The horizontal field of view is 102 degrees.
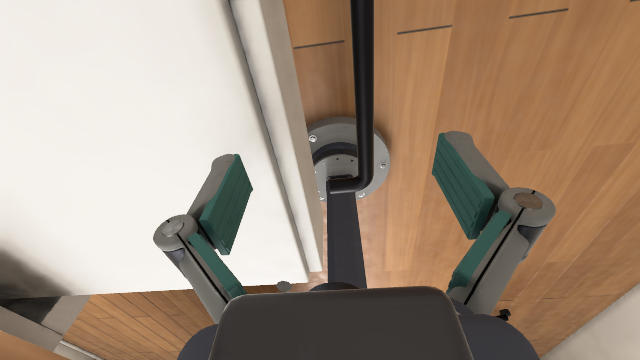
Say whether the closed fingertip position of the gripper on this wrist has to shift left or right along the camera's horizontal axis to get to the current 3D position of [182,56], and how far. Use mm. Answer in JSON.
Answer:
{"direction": "left", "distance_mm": 77}

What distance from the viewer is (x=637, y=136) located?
0.892 m

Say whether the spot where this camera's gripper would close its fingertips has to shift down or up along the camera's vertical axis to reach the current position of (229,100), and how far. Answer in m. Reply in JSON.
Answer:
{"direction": "up", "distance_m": 0.034}

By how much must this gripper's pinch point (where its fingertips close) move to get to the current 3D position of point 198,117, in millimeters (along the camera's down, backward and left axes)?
(-27, -15, 79)

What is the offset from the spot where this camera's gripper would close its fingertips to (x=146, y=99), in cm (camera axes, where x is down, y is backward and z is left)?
(-3.5, -0.8, 10.4)

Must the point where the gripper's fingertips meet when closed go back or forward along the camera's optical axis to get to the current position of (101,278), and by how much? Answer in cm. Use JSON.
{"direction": "forward", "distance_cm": 13.7}

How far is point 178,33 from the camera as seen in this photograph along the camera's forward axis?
123 mm

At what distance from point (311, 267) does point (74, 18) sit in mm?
246

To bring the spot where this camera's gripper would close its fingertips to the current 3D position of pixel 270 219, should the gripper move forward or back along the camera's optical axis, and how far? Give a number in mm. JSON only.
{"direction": "forward", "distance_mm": 73}

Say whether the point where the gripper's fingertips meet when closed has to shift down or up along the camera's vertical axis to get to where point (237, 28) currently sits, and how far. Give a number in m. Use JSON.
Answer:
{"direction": "up", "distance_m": 0.066}

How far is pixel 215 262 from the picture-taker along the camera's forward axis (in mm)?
84

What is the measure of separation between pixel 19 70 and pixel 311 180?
0.637ft

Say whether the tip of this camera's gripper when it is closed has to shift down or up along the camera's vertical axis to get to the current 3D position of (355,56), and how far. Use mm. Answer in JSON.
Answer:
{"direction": "up", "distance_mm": 70}

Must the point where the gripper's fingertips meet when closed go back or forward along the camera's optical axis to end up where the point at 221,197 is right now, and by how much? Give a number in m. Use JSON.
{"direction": "back", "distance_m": 0.025}

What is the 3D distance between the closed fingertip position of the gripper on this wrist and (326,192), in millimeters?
724

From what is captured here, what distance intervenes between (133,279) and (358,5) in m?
0.321

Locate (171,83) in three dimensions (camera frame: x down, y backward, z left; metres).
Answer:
(-0.051, -0.138, 0.078)

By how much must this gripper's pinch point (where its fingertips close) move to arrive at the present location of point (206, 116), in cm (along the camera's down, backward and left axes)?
(-2.7, -1.5, 7.4)

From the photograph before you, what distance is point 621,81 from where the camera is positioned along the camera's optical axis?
0.773m

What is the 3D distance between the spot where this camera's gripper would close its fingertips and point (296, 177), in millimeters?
62
